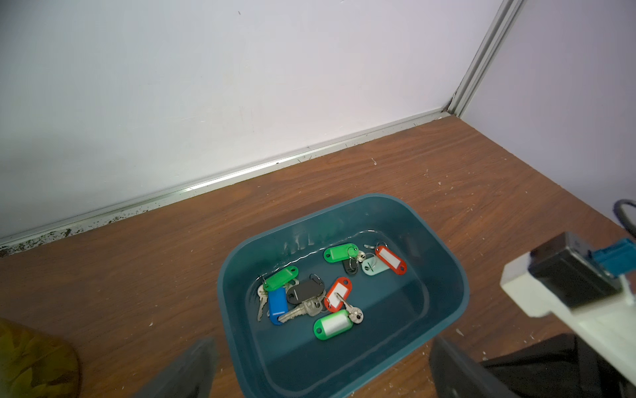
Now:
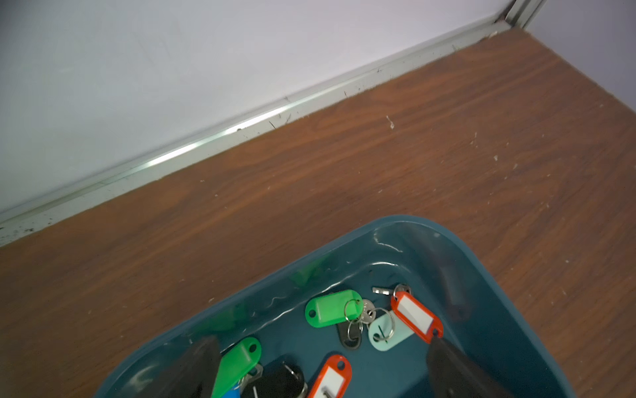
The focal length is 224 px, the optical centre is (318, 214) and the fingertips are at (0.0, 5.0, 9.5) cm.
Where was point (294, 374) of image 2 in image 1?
[318, 283]
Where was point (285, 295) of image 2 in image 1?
[312, 242]
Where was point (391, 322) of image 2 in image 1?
[375, 261]
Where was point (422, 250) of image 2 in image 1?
[391, 219]
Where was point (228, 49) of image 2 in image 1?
[281, 117]
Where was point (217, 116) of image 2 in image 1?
[266, 154]
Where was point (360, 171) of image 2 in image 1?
[356, 186]
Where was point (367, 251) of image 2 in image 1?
[360, 221]
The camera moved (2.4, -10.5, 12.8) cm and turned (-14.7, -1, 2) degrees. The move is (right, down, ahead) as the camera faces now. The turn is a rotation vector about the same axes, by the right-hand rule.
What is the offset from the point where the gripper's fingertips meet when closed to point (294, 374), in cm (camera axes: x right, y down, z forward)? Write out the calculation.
Match in image 1: (318, 283)
Lens distortion: small
Corrected for the turn = (318, 283) rotated by (14.7, 1, -2) degrees = (323, 223)
Parallax in y = 223 - 374 = -151 px
Pixels from centre = 223 - 214 = 9 px
Depth = (focal length * move down - pixels from centre * move ahead) / parallax = (224 * (-10.5) - 9 * 12.8) / (-151) = (-2352 - 115.2) / (-151) = -2467.2 / (-151) = 16.3 cm
Right of the camera: about -1.7 cm
Down from the camera: about 10.9 cm
From the fingertips = (right, down, depth) - fingertips = (-1.7, 10.9, 16.3) - (0.0, 5.0, 9.5) = (-1.7, 5.9, 6.8) cm
If I closed now, would that point be between the fingertips? no
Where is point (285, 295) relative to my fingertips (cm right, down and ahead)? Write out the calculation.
Match in image 1: (312, 242)
Lens distortion: small
Corrected for the turn = (312, 242) rotated by (14.7, 1, -2) degrees = (316, 184)
Parallax in y = 184 - 295 = -111 px
Pixels from centre = 184 - 214 = -30 px
Depth = (focal length * move down - pixels from centre * move ahead) / parallax = (224 * (-10.5) - (-30) * 12.8) / (-111) = (-2352 - (-384)) / (-111) = -1968 / (-111) = 17.7 cm
Right of the camera: about -2.6 cm
Down from the camera: about 6.0 cm
From the fingertips = (right, down, depth) - fingertips = (-2.6, 6.0, 17.7) - (0.0, 5.0, 9.5) = (-2.6, 1.0, 8.2) cm
If I closed now, would that point be between the fingertips? no
